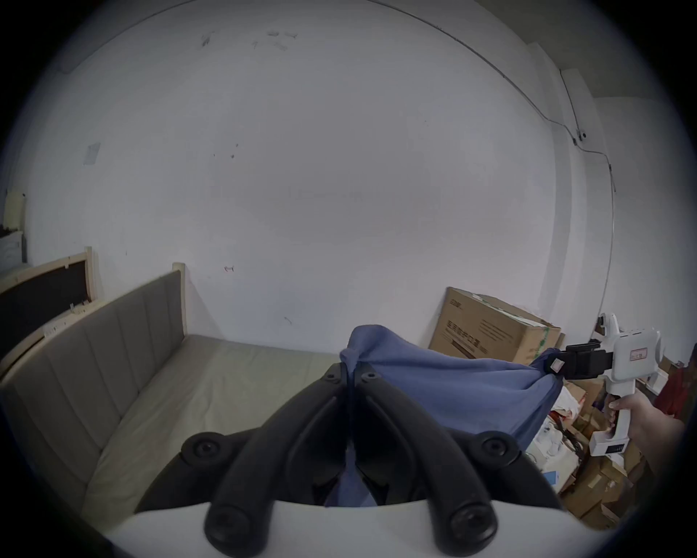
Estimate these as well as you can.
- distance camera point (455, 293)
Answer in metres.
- Roughly 1.159 m
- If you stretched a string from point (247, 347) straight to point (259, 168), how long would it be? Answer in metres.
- Roughly 0.901 m
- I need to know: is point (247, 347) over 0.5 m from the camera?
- Yes
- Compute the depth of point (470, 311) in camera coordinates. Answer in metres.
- Roughly 1.012 m
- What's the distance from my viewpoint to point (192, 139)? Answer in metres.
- Roughly 0.691 m
